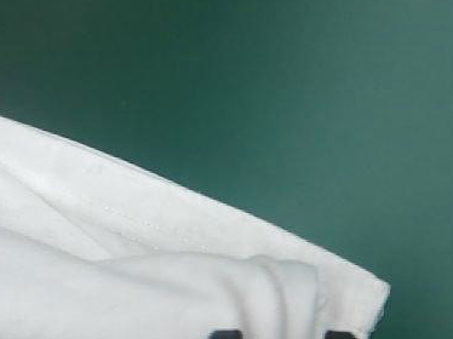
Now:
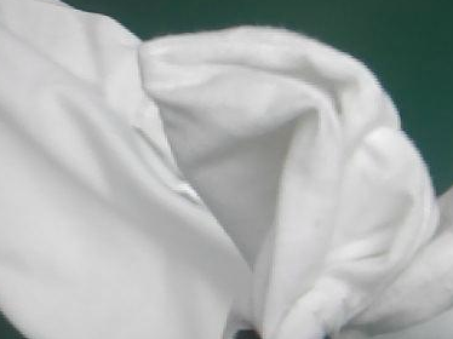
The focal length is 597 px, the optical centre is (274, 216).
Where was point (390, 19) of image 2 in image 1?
out of view
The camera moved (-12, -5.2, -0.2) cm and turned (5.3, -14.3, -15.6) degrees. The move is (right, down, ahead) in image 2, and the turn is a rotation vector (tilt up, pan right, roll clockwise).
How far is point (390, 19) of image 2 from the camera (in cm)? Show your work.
Same point in image 1: out of view, so can't triangulate
Estimated depth: about 29.0 cm
